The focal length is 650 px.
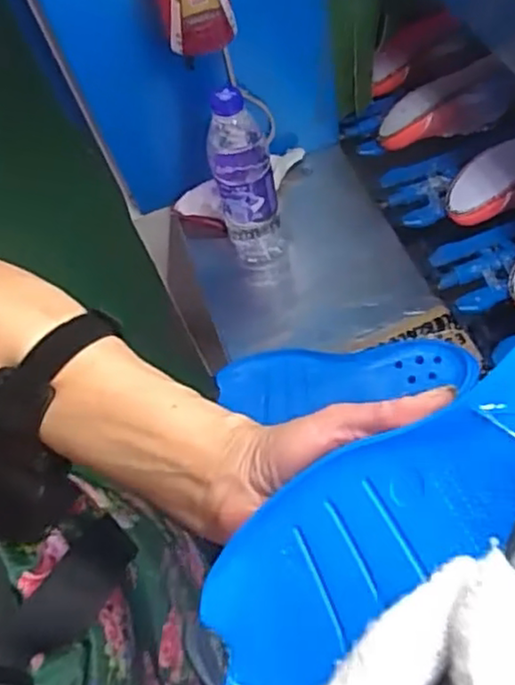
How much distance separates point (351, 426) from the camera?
1.000ft

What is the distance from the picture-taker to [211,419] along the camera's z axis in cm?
35.6

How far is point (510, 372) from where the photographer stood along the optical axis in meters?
0.255

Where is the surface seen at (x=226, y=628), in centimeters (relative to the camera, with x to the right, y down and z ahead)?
(-1.0, 11.1, 30.3)

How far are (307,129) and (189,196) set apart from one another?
6.82 inches

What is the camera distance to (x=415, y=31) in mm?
856

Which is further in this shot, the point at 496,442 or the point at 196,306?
the point at 196,306

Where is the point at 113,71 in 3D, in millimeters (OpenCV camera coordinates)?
(-160, -301, 698)

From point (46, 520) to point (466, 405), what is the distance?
9.58 inches

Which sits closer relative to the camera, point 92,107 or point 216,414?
point 216,414

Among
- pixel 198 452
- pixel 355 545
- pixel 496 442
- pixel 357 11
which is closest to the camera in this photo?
pixel 496 442

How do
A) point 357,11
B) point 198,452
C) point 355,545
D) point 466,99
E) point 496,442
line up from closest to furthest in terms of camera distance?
point 496,442
point 355,545
point 198,452
point 357,11
point 466,99

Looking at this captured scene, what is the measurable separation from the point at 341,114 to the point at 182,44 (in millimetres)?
352

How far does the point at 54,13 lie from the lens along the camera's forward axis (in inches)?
24.95

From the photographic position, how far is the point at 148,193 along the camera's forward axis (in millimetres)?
810

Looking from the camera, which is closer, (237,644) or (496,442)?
(496,442)

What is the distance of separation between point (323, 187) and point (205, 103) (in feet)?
0.648

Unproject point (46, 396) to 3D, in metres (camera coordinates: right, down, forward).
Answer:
(-0.107, 0.023, 0.373)

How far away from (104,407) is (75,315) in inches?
2.40

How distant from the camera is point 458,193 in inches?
30.36

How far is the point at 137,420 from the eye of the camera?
35.8cm

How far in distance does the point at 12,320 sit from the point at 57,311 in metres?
0.023

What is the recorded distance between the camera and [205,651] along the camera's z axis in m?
0.296
